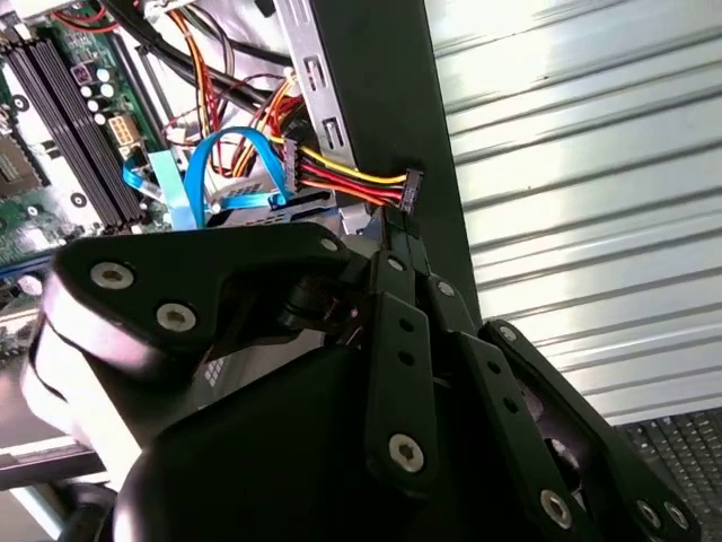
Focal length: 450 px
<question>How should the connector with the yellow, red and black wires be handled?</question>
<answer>Grip the connector body, not the wires.</answer>
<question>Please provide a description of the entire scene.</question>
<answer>A black robotic gripper with visible metal screws extends over the open interior of a computer. A green circuit board, a blue ribbon-like cable and bundles of coloured wires are visible beyond it. To the right lies a silvery surface with parallel ridges.</answer>
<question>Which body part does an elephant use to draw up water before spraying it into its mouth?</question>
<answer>An elephant uses its trunk.</answer>
<question>What's the distance to the point at column 574, row 52 from the camera position? Reply in plain English.</question>
<answer>Seen from the camera, the point at column 574, row 52 lies at a depth of 30.6 centimetres.</answer>
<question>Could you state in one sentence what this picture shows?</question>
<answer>The picture shows a black robotic gripper positioned at an opened computer containing a circuit board and colourful cables, beside a ridged metallic surface.</answer>
